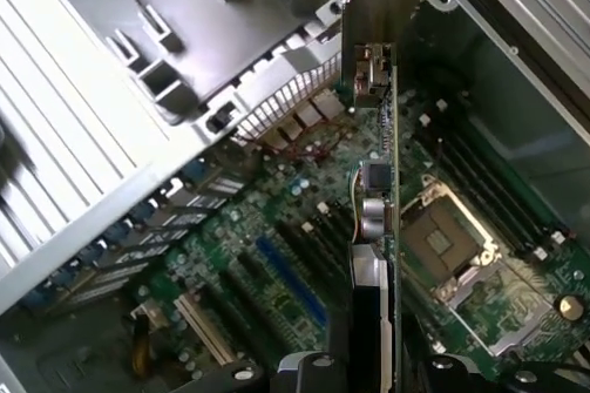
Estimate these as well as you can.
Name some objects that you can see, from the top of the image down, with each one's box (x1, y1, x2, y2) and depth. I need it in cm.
1. blue plastic object: [181, 160, 209, 184]; 28.9 cm
2. blue plastic object: [129, 201, 156, 223]; 28.4 cm
3. blue plastic object: [102, 222, 130, 245]; 28.2 cm
4. blue plastic object: [256, 236, 326, 326]; 39.2 cm
5. blue plastic object: [77, 242, 106, 266]; 28.1 cm
6. blue plastic object: [49, 265, 77, 287]; 27.9 cm
7. blue plastic object: [21, 285, 55, 310]; 27.7 cm

